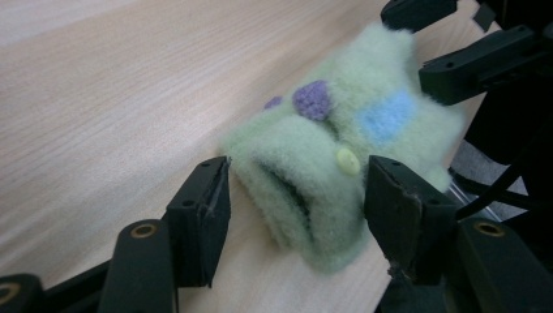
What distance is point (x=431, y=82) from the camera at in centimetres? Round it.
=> 12 cm
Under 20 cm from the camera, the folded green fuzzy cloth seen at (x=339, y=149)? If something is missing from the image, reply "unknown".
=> yes
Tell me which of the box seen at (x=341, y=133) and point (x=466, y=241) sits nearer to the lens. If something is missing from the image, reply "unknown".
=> unknown
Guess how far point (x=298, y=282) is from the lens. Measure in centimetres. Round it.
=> 13 cm
